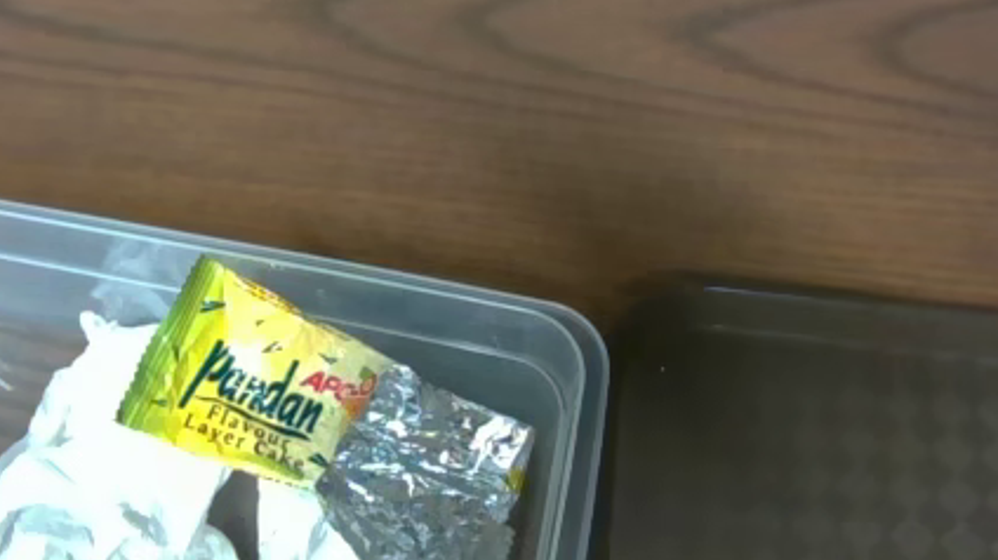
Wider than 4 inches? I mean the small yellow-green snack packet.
no
